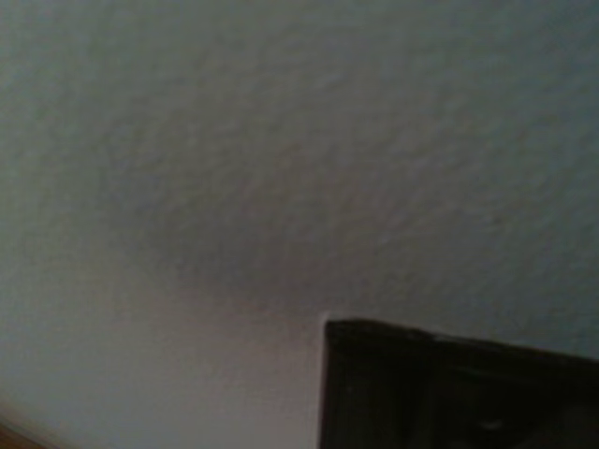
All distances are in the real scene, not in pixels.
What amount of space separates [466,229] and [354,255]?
16 mm

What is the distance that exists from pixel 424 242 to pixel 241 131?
1.01 inches

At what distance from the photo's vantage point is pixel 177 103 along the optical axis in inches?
2.38

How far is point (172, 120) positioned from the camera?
63 millimetres

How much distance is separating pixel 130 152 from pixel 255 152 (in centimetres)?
1.6

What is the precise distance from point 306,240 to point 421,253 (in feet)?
0.049

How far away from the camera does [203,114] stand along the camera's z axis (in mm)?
61

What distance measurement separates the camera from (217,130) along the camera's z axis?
2.44 inches

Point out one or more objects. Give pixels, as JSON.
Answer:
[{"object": "switch plate", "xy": [448, 393]}]

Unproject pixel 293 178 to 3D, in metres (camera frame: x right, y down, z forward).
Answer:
(-0.002, -0.006, 0.065)

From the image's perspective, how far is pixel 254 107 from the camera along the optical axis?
5.8cm

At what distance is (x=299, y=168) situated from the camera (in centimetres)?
6.4

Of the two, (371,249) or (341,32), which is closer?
(341,32)

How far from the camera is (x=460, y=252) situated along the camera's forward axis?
0.068 m

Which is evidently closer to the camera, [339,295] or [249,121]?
[249,121]

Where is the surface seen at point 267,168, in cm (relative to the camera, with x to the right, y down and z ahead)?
(-0.5, -0.7, 6.5)

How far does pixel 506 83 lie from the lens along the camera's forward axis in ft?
0.162

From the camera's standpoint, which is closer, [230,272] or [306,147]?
[306,147]
